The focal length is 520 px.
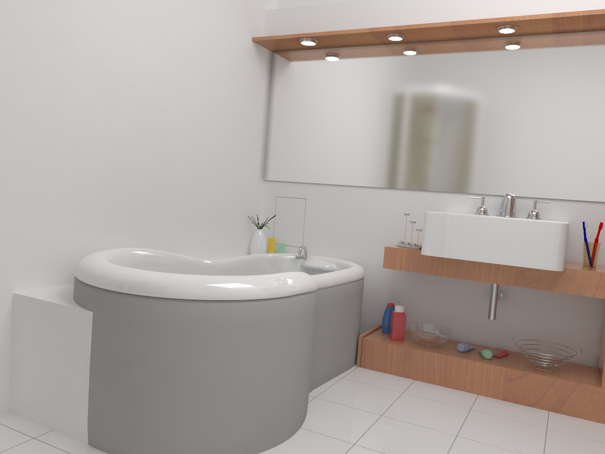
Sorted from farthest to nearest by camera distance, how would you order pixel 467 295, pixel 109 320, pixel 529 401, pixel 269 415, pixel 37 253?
pixel 467 295 > pixel 529 401 > pixel 37 253 > pixel 269 415 > pixel 109 320

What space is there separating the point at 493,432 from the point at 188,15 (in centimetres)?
256

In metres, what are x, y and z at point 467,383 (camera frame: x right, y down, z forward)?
(0.86, 0.82, 2.73)

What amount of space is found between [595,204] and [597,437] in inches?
45.9

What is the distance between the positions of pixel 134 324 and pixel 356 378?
1.42 metres

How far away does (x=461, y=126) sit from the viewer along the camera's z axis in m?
3.06

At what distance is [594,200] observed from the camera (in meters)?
2.76

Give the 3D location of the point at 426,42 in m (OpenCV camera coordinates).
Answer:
(0.75, -1.10, 3.14)

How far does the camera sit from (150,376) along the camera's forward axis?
70.8 inches

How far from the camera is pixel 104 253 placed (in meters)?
2.23

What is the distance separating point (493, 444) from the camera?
7.09ft

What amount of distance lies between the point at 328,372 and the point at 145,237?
1180mm

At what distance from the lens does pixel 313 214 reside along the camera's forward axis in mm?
3521

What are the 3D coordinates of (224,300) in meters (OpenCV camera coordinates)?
(-0.27, 0.26, 1.82)

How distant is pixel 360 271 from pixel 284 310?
111cm

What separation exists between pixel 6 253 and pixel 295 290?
114cm

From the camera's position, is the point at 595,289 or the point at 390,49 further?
the point at 390,49

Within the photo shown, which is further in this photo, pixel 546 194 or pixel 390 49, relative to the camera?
pixel 390 49

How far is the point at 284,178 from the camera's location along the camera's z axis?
361 centimetres

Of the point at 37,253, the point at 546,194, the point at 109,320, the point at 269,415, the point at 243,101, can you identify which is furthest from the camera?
the point at 243,101

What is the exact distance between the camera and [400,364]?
9.51 ft

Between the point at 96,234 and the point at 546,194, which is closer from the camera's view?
the point at 96,234

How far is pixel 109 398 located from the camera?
1.85 metres
